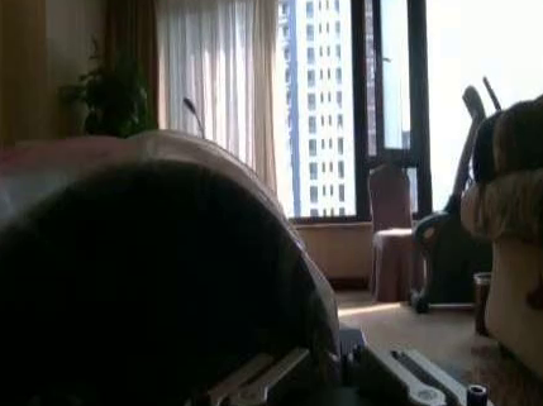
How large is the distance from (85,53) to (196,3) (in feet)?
3.59

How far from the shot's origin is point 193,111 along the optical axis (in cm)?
382.8

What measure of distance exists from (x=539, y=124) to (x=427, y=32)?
94.85 inches

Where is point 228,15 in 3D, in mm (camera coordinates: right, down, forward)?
(-415, -1378, 4088)

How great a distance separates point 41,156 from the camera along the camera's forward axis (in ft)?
0.77

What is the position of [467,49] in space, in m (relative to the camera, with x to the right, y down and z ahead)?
(1.895, -1.109, 3.836)

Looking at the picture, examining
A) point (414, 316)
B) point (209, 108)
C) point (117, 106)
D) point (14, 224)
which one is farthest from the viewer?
point (209, 108)

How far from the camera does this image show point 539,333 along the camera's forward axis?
1.46 metres

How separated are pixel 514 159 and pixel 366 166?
2.25 metres

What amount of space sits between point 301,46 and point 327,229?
4.640ft

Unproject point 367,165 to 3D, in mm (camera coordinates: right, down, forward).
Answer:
(955, -280, 4013)

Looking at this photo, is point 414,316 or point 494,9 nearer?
point 414,316

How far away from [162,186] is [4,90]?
375.7 centimetres

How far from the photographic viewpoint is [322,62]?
4110 millimetres

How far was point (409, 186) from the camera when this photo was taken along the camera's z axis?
3.91 meters

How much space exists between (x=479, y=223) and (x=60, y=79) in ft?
10.59

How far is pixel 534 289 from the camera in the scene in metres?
1.50

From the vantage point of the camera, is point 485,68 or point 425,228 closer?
point 425,228

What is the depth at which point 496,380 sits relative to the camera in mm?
1642

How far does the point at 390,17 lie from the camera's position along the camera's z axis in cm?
389.7

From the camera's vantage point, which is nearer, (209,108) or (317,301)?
(317,301)

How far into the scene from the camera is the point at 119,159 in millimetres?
225

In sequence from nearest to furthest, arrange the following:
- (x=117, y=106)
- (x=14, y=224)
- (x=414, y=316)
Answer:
(x=14, y=224)
(x=414, y=316)
(x=117, y=106)
